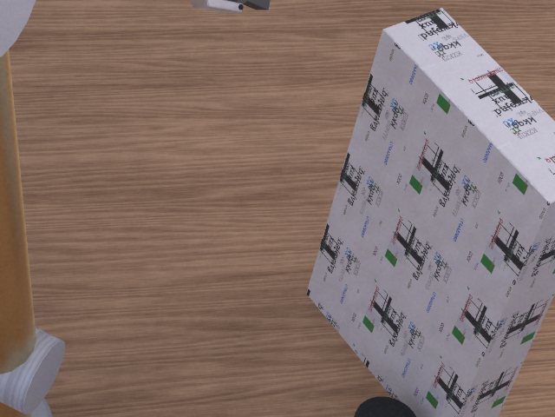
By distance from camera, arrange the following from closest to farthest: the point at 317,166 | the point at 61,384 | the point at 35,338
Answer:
1. the point at 35,338
2. the point at 61,384
3. the point at 317,166

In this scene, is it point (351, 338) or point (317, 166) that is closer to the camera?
point (351, 338)

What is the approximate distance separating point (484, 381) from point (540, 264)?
13.5cm

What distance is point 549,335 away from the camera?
1.419 m

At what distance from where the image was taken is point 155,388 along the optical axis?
1.315 meters

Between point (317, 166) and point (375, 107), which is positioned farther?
point (317, 166)

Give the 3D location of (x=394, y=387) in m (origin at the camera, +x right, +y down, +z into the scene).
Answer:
(0.093, 0.143, 1.339)

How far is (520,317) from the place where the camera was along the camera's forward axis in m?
1.210

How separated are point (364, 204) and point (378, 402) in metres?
0.153

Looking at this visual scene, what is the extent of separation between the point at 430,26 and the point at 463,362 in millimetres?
251

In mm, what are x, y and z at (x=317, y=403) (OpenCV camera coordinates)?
(32, 155, 1332)

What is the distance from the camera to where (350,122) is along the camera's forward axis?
1.551m

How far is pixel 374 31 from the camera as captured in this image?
1640 millimetres

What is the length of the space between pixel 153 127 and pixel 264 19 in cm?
19.1

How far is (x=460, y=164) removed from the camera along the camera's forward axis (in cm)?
116.3

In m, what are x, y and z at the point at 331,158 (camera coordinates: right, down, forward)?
(0.049, -0.045, 1.515)

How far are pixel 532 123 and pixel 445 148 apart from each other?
65 mm

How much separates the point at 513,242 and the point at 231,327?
30.8cm

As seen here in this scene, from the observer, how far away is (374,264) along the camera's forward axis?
1300mm

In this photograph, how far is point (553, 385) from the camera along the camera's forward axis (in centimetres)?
138.5

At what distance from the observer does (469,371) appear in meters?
1.242

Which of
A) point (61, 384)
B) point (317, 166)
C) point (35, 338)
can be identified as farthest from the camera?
point (317, 166)

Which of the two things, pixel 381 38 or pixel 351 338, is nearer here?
pixel 381 38
